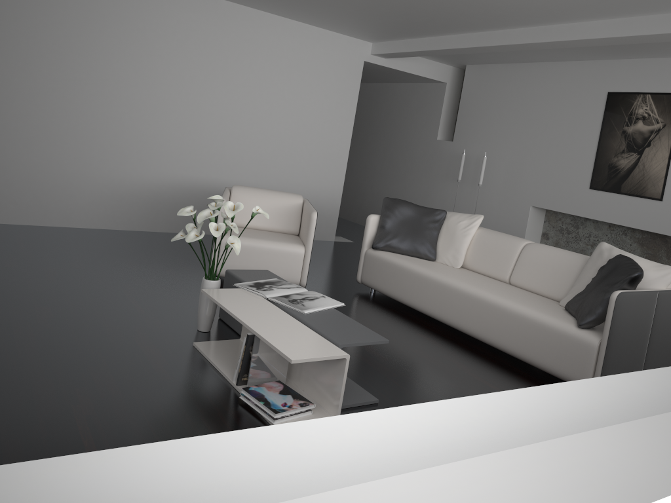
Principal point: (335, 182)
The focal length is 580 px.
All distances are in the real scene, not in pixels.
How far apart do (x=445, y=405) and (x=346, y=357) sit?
1754mm

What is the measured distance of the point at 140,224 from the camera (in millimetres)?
5903

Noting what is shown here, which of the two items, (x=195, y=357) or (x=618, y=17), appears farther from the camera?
(x=618, y=17)

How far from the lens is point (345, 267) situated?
227 inches

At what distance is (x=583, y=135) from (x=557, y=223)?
1063 mm

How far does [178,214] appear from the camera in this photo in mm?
3222

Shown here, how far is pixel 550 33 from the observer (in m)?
4.93

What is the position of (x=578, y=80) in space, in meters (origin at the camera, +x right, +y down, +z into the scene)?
(2.60, -1.09, 6.16)

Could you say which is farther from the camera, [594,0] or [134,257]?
[134,257]

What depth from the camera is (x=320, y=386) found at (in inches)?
104

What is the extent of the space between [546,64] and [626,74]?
3.19 ft

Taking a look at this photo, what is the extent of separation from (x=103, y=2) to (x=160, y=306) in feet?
10.5

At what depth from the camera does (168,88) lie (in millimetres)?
5858

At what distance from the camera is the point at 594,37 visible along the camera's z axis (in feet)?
15.0

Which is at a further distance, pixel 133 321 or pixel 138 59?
pixel 138 59

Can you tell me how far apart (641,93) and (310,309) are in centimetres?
428

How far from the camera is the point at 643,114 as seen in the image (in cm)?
553

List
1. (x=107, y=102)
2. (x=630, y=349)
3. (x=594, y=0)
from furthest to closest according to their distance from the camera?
(x=107, y=102) > (x=594, y=0) > (x=630, y=349)

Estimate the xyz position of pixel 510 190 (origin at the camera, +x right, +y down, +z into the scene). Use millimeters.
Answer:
(2050, 101, 6774)

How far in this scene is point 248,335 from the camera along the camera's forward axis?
2646 millimetres

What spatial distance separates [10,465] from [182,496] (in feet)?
0.52

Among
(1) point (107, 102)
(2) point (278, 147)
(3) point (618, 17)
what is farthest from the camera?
(2) point (278, 147)

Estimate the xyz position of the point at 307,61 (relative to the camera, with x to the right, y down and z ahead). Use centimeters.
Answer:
(-32, -140, 666)
